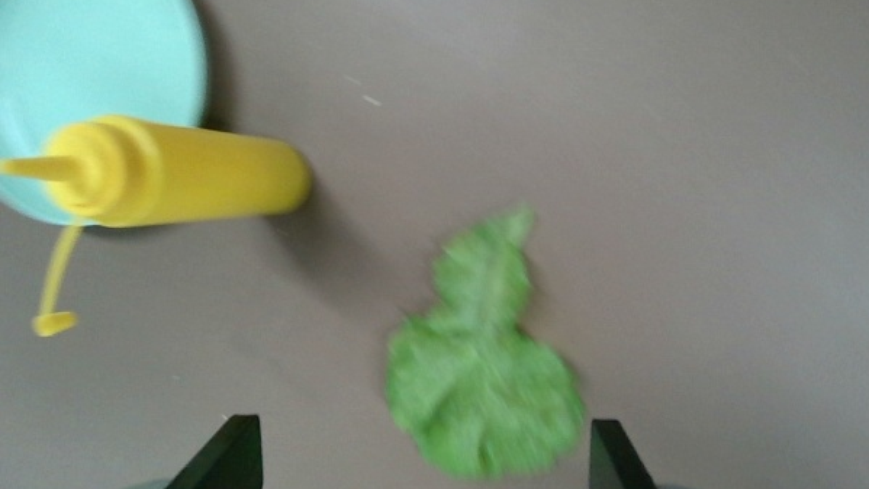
To bring the tool in line with the yellow strap at (x=50, y=322), nudge it left.
The left/right gap between the gripper fingers and the mint-green plate at (x=102, y=35) measures 24 cm left.
To line the gripper up with the yellow squeeze bottle at (x=113, y=170), it should move 13 cm left and 8 cm up.
To bring the tool in line with the green lettuce leaf at (x=488, y=402), nudge it right.
